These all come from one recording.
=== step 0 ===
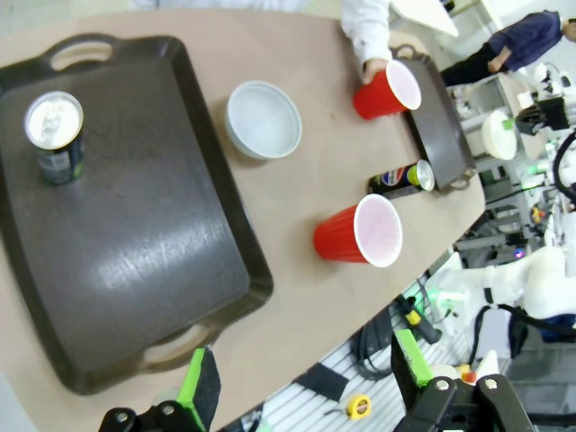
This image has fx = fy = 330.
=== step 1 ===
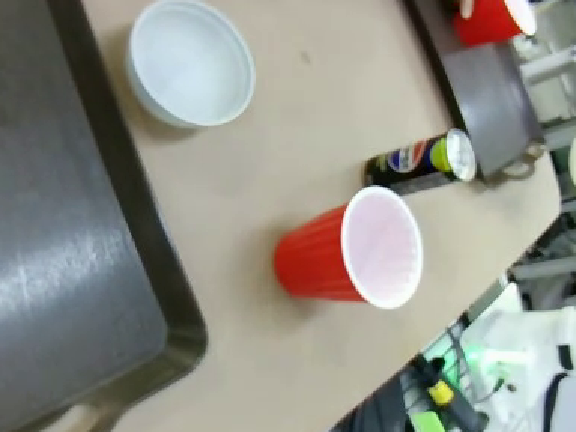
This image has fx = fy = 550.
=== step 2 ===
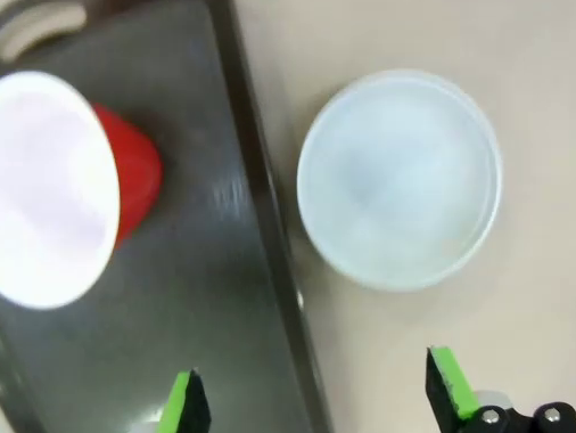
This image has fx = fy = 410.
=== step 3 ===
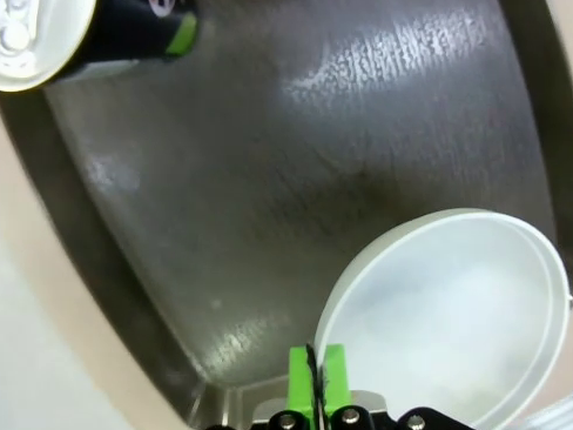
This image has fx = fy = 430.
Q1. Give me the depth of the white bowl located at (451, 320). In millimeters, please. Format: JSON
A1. {"estimate_mm": 175}

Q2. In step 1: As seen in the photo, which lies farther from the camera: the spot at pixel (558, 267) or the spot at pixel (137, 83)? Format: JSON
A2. {"estimate": "spot at pixel (558, 267)"}

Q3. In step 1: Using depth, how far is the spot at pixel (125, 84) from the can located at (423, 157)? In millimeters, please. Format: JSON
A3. {"estimate_mm": 295}

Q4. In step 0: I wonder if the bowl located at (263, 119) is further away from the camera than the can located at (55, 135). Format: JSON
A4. {"estimate": true}

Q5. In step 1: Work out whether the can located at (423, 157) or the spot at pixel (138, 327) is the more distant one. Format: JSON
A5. {"estimate": "can located at (423, 157)"}

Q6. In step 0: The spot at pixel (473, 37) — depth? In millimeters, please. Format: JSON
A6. {"estimate_mm": 2605}

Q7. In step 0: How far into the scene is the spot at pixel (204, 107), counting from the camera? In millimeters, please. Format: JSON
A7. {"estimate_mm": 412}

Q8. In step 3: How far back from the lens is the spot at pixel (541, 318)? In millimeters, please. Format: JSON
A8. {"estimate_mm": 165}

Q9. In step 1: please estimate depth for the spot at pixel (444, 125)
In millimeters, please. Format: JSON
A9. {"estimate_mm": 746}

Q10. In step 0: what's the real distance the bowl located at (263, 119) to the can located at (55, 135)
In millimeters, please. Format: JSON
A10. {"estimate_mm": 321}

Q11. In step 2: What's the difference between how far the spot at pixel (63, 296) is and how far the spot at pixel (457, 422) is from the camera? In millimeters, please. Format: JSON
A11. {"estimate_mm": 59}

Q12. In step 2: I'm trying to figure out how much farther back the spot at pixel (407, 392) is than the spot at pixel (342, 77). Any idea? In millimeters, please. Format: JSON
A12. {"estimate_mm": 46}

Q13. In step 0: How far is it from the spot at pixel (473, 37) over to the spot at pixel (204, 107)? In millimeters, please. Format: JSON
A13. {"estimate_mm": 3520}

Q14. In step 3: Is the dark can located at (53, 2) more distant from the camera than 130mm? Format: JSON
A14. {"estimate": false}

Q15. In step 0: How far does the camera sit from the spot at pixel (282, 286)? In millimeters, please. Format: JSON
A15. {"estimate_mm": 474}

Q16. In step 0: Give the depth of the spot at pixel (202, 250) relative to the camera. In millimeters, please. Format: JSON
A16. {"estimate_mm": 415}

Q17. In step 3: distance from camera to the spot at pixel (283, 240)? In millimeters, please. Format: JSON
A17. {"estimate_mm": 244}

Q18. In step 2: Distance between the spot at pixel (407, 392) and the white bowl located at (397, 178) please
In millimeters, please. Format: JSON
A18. {"estimate_mm": 167}

